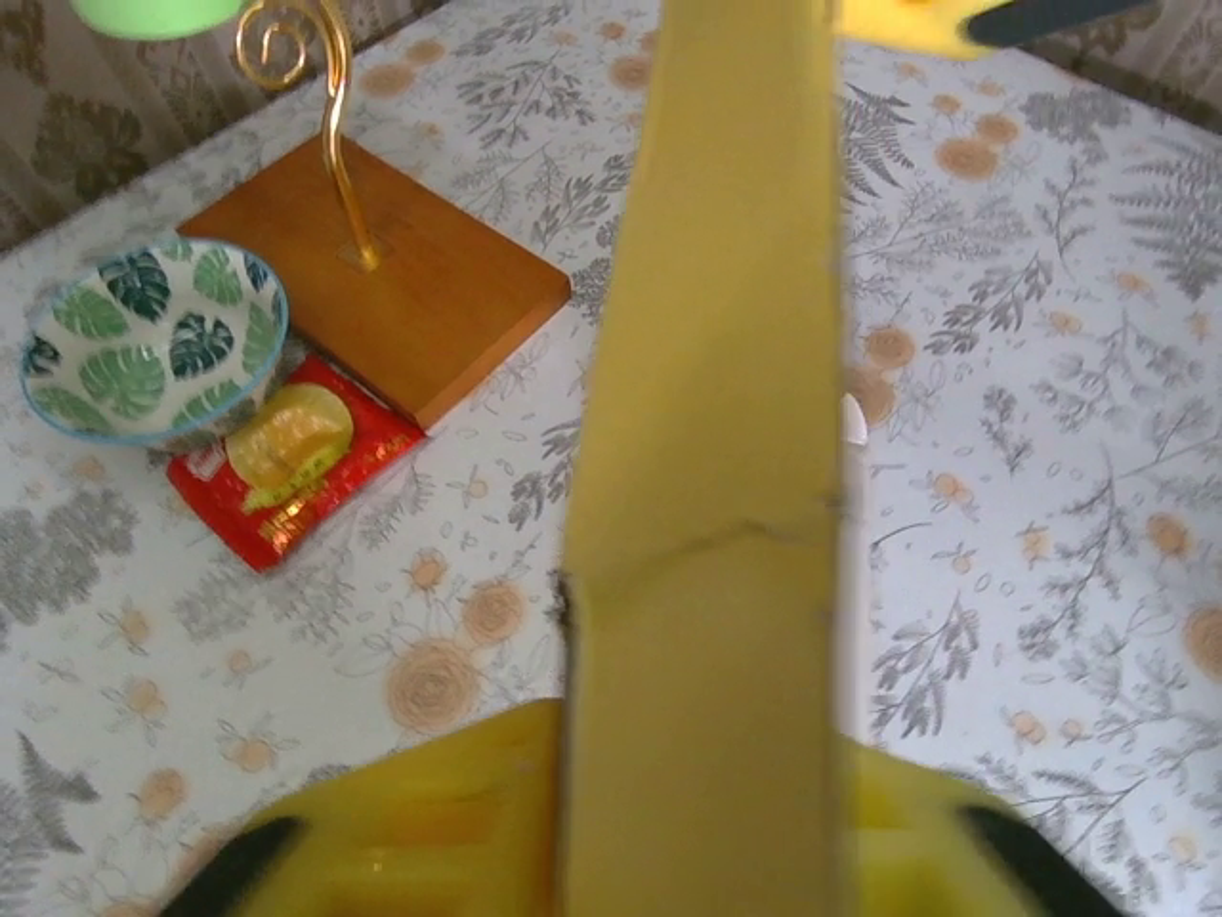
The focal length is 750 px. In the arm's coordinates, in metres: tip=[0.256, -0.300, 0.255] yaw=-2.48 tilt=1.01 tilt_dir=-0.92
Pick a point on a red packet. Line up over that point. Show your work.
Red packet: at (285, 459)
Spot straight below the gripper: (631, 732)
Error right in the picture ≈ -0.166 m
Error up in the picture ≈ 0.175 m
Picture right, in the arm's axes = (cos(yaw), sin(yaw)) = (cos(-2.48), sin(-2.48)) = (-0.789, -0.614)
Picture up, in the arm's axes = (-sin(yaw), cos(yaw)) = (0.614, -0.789)
Move = error right × picture right + error up × picture up = -0.166 × (-0.789, -0.614) + 0.175 × (0.614, -0.789) = (0.238, -0.036) m
Goal = tip + move = (0.256, -0.300) + (0.238, -0.036) = (0.494, -0.336) m
Distance to move = √(0.238² + (-0.036)²) = 0.241 m
Lined up to begin with (within 0.02 m)? 0.241 ≥ 0.02, so no
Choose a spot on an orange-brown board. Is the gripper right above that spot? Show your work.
Orange-brown board: at (382, 287)
Spot straight below the gripper: (631, 732)
Error right in the picture ≈ -0.131 m
Error up in the picture ≈ 0.284 m
Picture right, in the arm's axes = (cos(yaw), sin(yaw)) = (cos(-2.48), sin(-2.48)) = (-0.789, -0.614)
Picture up, in the arm's axes = (-sin(yaw), cos(yaw)) = (0.614, -0.789)
Move = error right × picture right + error up × picture up = -0.131 × (-0.789, -0.614) + 0.284 × (0.614, -0.789) = (0.278, -0.144) m
Goal = tip + move = (0.256, -0.300) + (0.278, -0.144) = (0.534, -0.444) m
Distance to move = √(0.278² + (-0.144)²) = 0.313 m
Lined up (within 0.02 m)? 0.313 ≥ 0.02, so no
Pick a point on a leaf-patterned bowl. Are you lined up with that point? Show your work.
Leaf-patterned bowl: at (153, 335)
Spot straight below the gripper: (631, 732)
Error right in the picture ≈ -0.251 m
Error up in the picture ≈ 0.250 m
Picture right, in the arm's axes = (cos(yaw), sin(yaw)) = (cos(-2.48), sin(-2.48)) = (-0.789, -0.614)
Picture up, in the arm's axes = (-sin(yaw), cos(yaw)) = (0.614, -0.789)
Move = error right × picture right + error up × picture up = -0.251 × (-0.789, -0.614) + 0.250 × (0.614, -0.789) = (0.352, -0.043) m
Goal = tip + move = (0.256, -0.300) + (0.352, -0.043) = (0.608, -0.343) m
Distance to move = √(0.352² + (-0.043)²) = 0.355 m
Lined up (within 0.02 m)? 0.355 ≥ 0.02, so no
